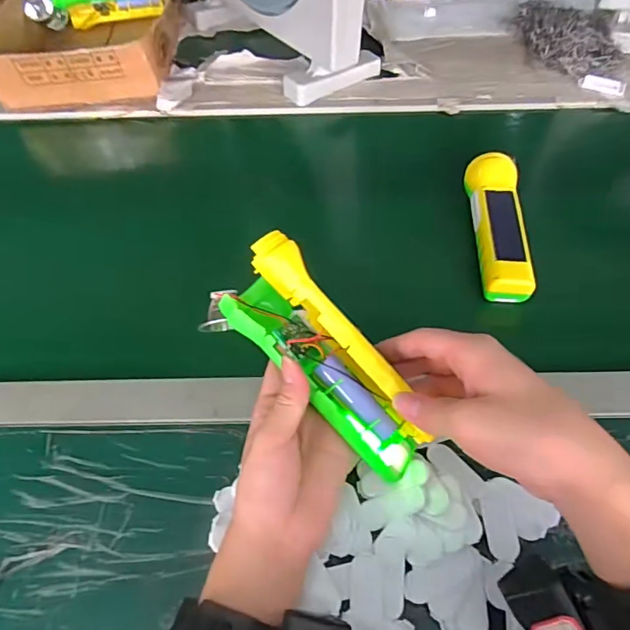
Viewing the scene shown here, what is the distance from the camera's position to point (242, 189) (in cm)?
98.0

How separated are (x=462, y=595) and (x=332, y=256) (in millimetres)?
615

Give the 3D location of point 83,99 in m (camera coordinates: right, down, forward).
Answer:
(-0.312, -0.290, 0.655)

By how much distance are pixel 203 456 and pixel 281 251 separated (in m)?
0.173

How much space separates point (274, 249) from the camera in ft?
0.997

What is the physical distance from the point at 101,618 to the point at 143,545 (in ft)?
0.153

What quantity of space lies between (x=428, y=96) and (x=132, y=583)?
2.105 feet

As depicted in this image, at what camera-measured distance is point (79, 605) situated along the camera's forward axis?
0.316m

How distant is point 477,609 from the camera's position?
0.304 metres

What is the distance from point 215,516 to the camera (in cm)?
33.9

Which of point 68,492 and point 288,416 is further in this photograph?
point 68,492

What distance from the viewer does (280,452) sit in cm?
29.8

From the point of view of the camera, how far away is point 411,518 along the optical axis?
327 millimetres

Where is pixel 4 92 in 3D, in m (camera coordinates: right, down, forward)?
(-0.402, -0.288, 0.629)

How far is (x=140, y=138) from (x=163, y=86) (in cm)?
9.7

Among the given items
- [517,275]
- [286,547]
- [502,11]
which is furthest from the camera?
[502,11]

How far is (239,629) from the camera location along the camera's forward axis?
0.854 ft

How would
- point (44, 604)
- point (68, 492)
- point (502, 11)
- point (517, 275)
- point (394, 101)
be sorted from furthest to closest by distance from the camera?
point (502, 11) > point (394, 101) > point (517, 275) > point (68, 492) > point (44, 604)

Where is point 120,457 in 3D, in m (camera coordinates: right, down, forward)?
(-0.149, 0.109, 0.372)

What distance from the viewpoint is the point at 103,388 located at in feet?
1.320

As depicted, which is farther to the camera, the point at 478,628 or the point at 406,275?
the point at 406,275

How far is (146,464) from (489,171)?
0.424m
